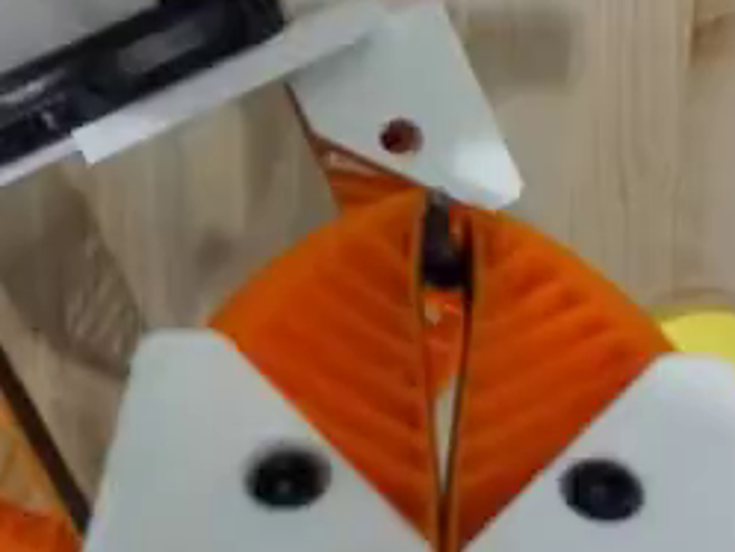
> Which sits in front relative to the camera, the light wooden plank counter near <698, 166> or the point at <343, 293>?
the point at <343, 293>
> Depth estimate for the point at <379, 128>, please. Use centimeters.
about 24.5 cm
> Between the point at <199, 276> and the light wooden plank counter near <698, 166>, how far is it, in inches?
about 8.1 in
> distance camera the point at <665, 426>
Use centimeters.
about 14.7 cm
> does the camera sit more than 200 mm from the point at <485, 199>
yes
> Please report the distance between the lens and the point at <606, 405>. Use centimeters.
about 15.4 cm
